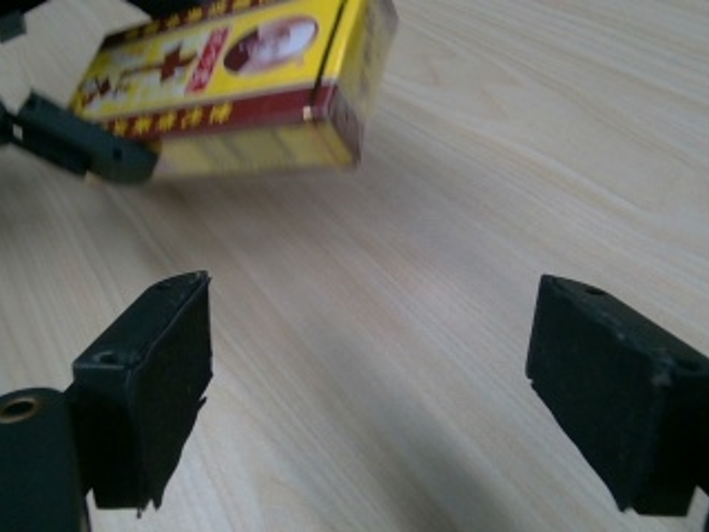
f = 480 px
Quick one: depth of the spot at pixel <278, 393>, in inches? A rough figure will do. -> ~6 in
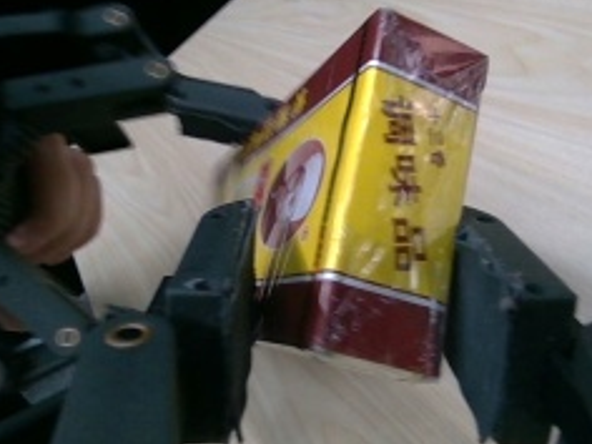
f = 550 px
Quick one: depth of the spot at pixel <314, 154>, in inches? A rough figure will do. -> ~4 in
